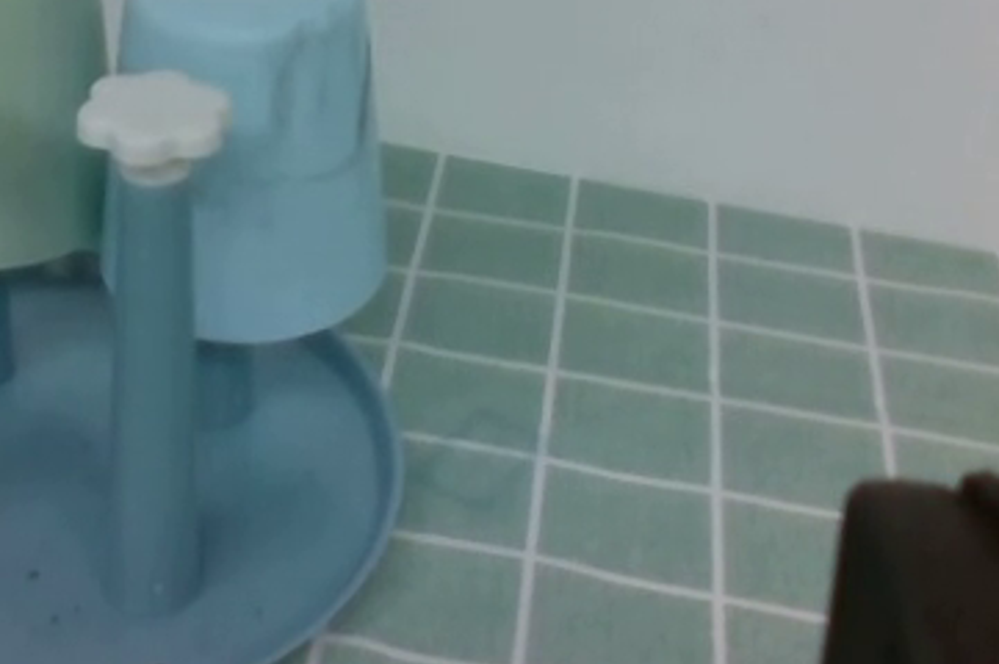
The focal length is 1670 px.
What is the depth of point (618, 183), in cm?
49.1
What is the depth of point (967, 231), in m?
0.473
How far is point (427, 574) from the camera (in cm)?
35.8
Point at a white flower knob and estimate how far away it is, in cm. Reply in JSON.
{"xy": [153, 120], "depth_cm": 29.9}
